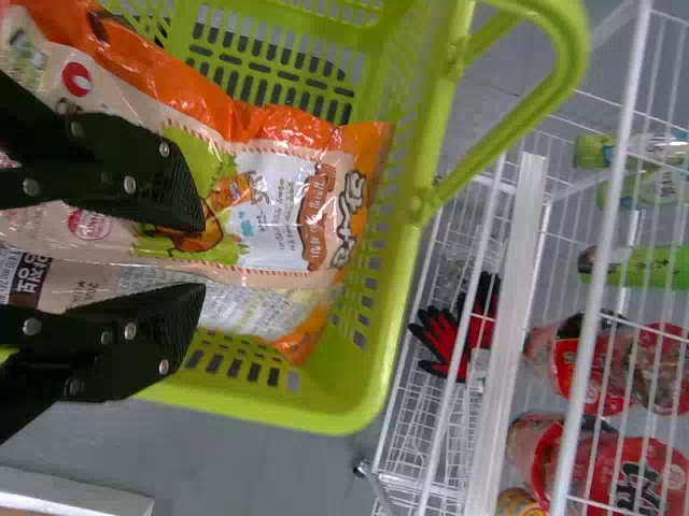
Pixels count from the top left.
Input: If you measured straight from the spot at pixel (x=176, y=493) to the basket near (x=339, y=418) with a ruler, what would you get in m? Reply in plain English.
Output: About 0.847 m.
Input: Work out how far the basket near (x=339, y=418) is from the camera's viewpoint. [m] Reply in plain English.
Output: Estimated at 0.230 m.
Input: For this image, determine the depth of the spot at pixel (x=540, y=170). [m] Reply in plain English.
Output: About 0.698 m.
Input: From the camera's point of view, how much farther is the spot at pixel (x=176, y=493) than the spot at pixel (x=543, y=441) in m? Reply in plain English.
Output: The spot at pixel (x=176, y=493) sits 0.328 m further back.
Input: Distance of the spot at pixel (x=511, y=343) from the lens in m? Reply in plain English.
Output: Roughly 0.659 m from the viewpoint.
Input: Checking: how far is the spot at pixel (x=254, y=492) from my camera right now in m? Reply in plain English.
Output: It's roughly 0.905 m from the lens.
